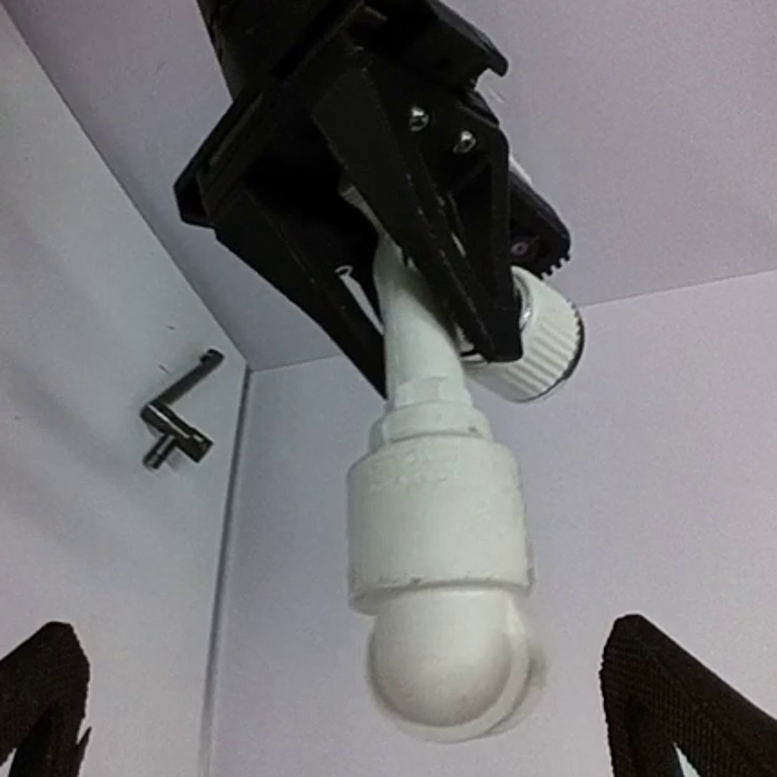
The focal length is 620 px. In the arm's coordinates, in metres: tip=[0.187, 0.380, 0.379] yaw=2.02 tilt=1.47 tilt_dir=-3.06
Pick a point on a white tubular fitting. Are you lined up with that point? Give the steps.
White tubular fitting: pixel (440, 559)
Spot straight below the gripper: (359, 656)
Error right in the image ≈ -0.005 m, ignoring height (the point only appears right of the landing spot because of the viewpoint)
Error up in the image ≈ 0.013 m
Image right, in the arm's axes = (cos(yaw), sin(yaw)) = (cos(2.02), sin(2.02)) = (-0.434, 0.901)
Image up, in the arm's axes = (-sin(yaw), cos(yaw)) = (-0.901, -0.434)
Move = error right * image right + error up * image up = -0.005 * (-0.434, 0.901) + 0.013 * (-0.901, -0.434) = (-0.010, -0.010) m
New position = tip + move = (0.187, 0.380) + (-0.010, -0.010) = (0.177, 0.370) m
Distance to move = sqrt((-0.010)^2 + (-0.010)^2) = 0.014 m
Lined up (within 0.02 m)? 0.014 < 0.02, so yes
